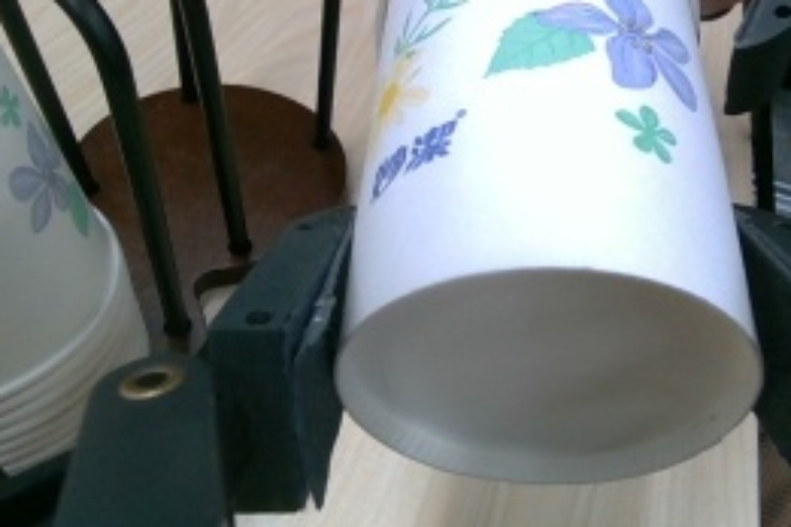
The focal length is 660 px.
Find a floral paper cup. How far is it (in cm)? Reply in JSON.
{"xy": [547, 186], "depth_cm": 6.5}
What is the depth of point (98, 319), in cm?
16.3
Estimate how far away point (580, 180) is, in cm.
6.6
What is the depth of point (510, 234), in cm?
6.3
